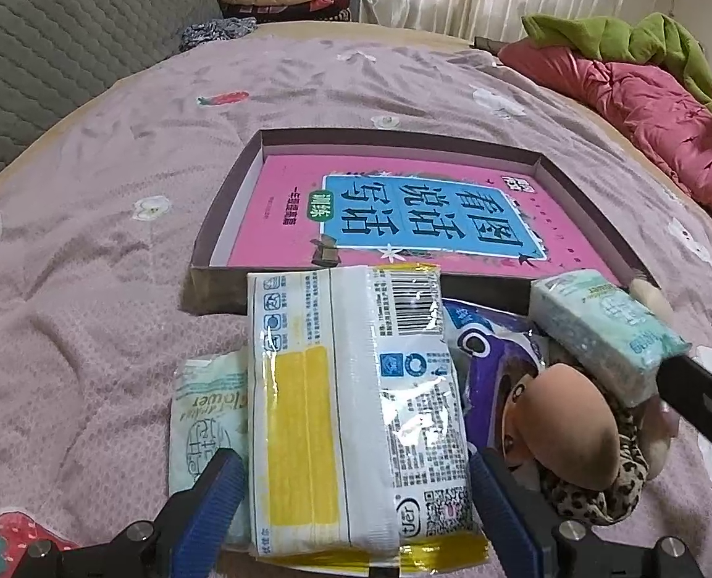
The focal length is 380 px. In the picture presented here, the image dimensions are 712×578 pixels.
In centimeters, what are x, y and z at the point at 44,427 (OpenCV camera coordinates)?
(-16.6, 6.4, 14.0)

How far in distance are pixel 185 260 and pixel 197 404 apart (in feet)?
0.43

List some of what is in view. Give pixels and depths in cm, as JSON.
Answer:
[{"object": "green pack", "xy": [205, 409], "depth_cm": 13.2}, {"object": "bed", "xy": [73, 306], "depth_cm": 19.2}, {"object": "pink book", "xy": [413, 219], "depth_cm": 28.2}, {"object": "purple pack", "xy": [493, 361], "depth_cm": 13.2}, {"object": "box", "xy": [234, 194], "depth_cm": 26.7}, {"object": "white pack", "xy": [356, 409], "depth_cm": 11.2}]

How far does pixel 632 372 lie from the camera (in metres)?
0.12

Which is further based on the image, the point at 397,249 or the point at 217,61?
the point at 217,61

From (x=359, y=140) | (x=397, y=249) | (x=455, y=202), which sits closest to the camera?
(x=397, y=249)

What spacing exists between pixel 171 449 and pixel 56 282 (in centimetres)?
18.6

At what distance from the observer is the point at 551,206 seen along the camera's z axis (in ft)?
1.09

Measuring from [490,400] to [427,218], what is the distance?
18.4cm

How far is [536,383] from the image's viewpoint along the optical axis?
138 mm

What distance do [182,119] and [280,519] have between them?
476mm

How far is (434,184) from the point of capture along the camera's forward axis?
331mm

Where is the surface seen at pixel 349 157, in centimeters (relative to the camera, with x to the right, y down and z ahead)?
(-0.6, -13.2, 36.3)

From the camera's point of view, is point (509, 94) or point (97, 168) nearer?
point (97, 168)

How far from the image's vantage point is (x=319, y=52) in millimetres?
704

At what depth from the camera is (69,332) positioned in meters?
0.17

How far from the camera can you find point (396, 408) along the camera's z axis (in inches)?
4.43

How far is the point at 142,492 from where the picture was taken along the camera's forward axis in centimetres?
12.7
